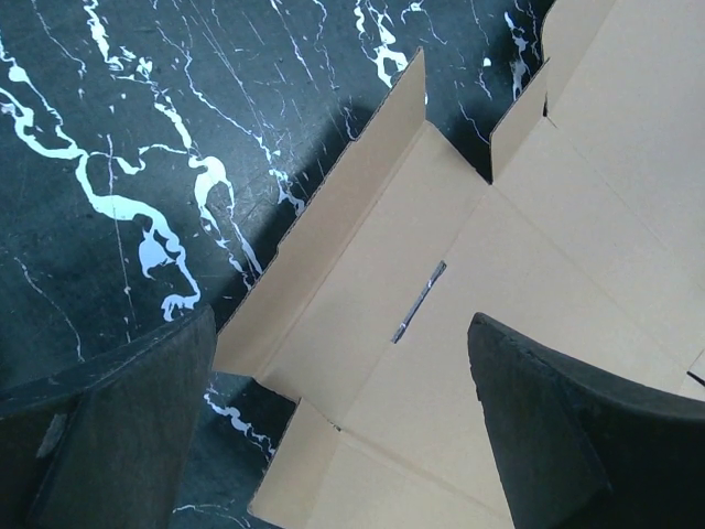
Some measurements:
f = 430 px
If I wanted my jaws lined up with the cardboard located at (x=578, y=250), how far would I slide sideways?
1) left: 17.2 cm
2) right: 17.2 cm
2) right: 17.2 cm
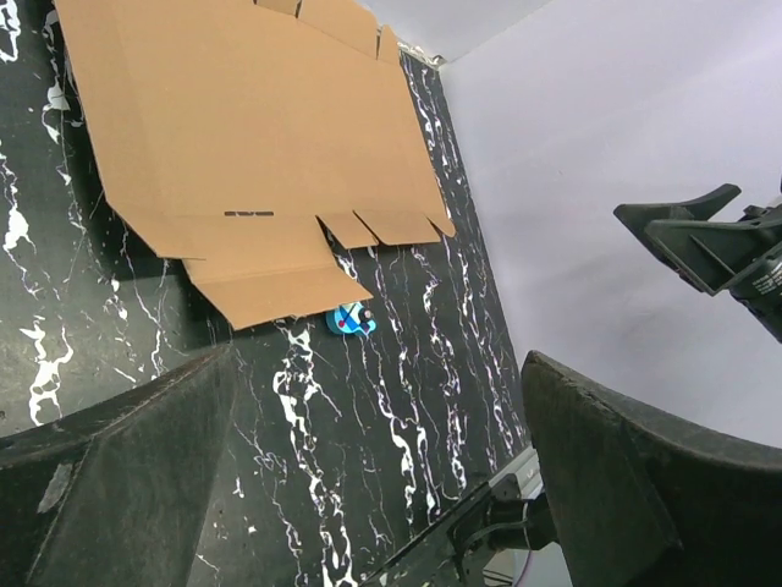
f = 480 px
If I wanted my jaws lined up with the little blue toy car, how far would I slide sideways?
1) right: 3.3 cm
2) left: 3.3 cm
2) left: 3.3 cm
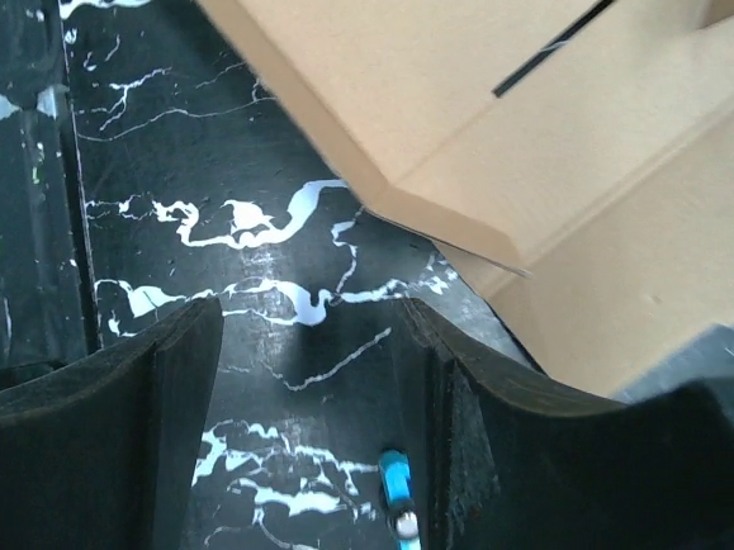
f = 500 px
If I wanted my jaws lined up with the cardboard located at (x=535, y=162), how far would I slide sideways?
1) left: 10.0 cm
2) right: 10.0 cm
2) right: 10.0 cm
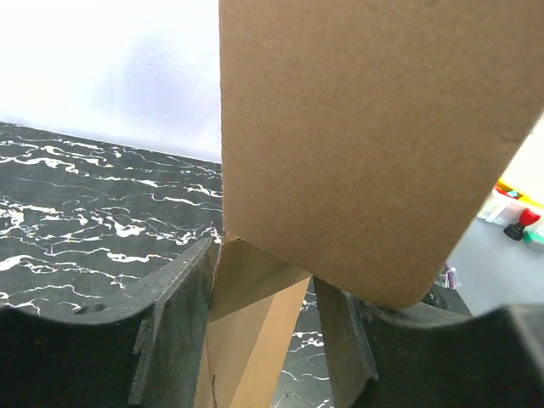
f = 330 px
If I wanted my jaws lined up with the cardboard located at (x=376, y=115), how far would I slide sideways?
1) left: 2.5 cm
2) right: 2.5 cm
2) right: 2.5 cm
